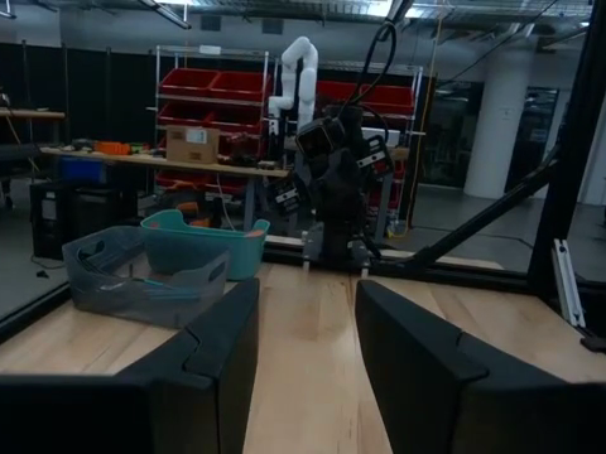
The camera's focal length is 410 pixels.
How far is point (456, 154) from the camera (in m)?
5.189
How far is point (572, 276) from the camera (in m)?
0.663
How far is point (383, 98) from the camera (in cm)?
409.1
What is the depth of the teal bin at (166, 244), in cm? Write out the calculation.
Real size ≈ 18.2 cm
Edges: (147, 238), (261, 251)
Size in the image = √((261 - 147)² + (251 - 238)²) = 115 px
Depth = focal length × real size / size in the image = 410 × 18.2 / 115 = 64.9 cm
